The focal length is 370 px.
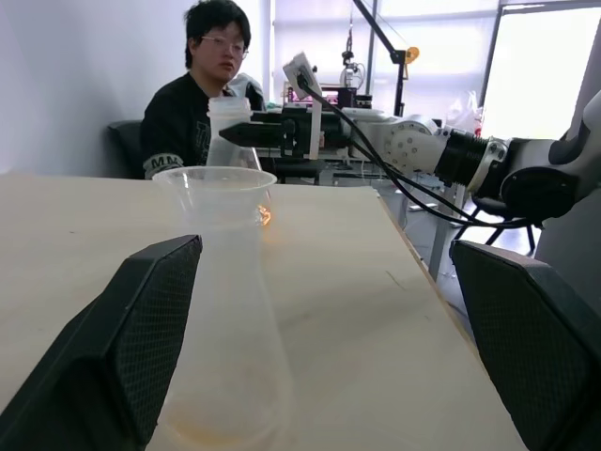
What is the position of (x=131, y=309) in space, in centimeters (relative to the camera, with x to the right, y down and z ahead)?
(-2.8, 1.4, 6.3)

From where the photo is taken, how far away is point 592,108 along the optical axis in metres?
0.32

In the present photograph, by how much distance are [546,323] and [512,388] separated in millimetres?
18

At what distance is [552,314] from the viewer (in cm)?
6.4

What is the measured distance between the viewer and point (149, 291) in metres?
0.07

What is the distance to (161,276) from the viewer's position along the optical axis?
0.07m

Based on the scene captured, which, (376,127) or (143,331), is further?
(376,127)

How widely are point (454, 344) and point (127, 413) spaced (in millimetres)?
284

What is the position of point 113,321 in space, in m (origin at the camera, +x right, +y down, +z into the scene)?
(-0.030, 0.016, 0.060)

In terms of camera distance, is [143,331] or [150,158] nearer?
[143,331]

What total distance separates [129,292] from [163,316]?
1.1 centimetres

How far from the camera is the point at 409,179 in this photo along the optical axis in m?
0.41

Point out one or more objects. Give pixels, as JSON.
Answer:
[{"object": "shallow clear cone", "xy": [216, 183]}, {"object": "person", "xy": [210, 94]}]

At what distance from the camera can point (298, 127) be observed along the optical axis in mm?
397

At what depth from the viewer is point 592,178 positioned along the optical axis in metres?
0.32

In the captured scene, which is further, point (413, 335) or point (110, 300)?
point (413, 335)

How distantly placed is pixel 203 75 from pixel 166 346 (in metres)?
1.05

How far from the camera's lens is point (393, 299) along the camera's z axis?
35.2 centimetres
